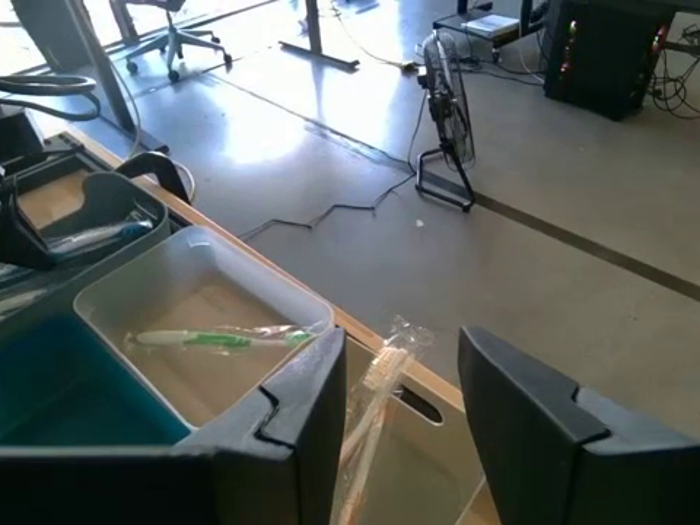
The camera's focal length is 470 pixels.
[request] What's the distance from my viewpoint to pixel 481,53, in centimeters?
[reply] 307.0 centimeters
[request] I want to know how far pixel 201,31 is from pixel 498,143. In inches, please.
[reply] 95.0 inches
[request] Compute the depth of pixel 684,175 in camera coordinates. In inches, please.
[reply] 78.6 inches
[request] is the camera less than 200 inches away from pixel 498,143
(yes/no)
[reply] yes
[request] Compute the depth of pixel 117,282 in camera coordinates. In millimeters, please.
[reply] 399 millimeters
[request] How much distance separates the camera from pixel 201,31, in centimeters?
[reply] 344.4 centimeters
